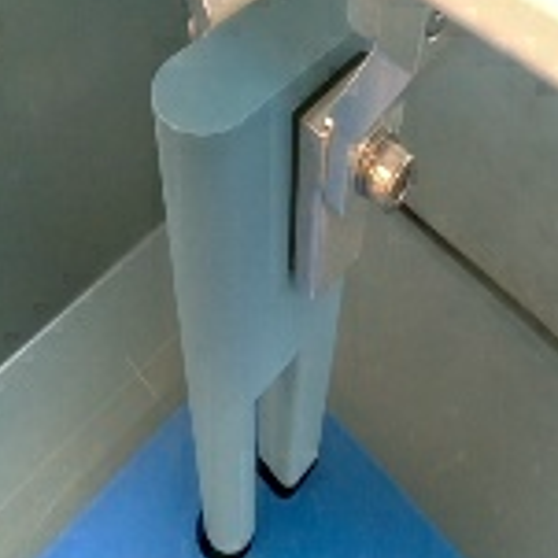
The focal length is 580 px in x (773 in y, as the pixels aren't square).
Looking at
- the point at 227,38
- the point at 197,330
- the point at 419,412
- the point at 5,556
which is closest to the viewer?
the point at 227,38

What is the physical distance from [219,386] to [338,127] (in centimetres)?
6.3

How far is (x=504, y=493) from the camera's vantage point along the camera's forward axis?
0.285m

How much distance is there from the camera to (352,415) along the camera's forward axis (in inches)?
11.87

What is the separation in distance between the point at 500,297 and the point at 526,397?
0.050m

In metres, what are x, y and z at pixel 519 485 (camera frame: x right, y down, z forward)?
(0.120, 0.078, 0.287)

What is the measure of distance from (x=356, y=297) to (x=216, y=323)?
211 mm

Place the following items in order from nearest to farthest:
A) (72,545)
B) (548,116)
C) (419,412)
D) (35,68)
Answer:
(72,545) → (35,68) → (419,412) → (548,116)

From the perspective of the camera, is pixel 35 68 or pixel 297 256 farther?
pixel 35 68

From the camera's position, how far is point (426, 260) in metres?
0.354

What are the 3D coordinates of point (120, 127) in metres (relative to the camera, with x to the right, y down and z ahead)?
(-0.088, -0.062, 0.320)

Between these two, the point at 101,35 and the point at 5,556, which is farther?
the point at 101,35

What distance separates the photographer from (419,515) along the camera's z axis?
0.225 m

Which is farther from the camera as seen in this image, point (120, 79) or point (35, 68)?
point (120, 79)

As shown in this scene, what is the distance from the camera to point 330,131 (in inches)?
4.50

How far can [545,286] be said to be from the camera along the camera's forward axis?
32.7 cm

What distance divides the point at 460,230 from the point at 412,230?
0.095ft

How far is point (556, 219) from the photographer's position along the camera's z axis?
0.324 m

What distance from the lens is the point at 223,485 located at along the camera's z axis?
18.1 cm

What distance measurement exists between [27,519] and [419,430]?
19.8 centimetres

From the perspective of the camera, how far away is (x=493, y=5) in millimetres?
72

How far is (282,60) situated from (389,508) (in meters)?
0.156

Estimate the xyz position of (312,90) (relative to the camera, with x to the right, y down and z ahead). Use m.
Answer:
(0.007, -0.028, 0.117)
